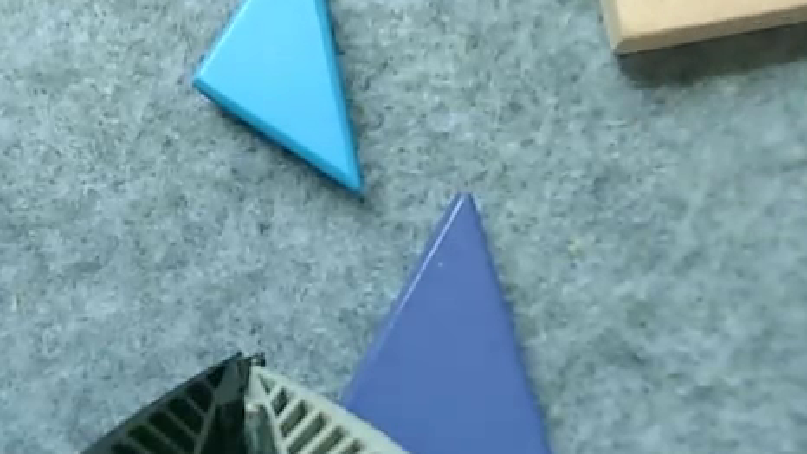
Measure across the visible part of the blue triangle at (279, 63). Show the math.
Physical size ≈ 2.4 cm
Endpoints: (194, 80), (335, 52)
Apparent size = √((335 - 194)² + (80 - 52)²) = 144 px
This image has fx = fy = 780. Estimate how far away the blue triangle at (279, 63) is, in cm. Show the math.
Depth = focal length · physical size / apparent size = 780 · 2.4 / 144 = 13.0 cm
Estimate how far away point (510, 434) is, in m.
0.117
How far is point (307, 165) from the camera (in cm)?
13.6
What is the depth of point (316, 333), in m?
0.134
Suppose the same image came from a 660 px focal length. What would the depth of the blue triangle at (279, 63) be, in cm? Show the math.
Depth = focal length · physical size / apparent size = 660 · 2.4 / 144 = 11.0 cm
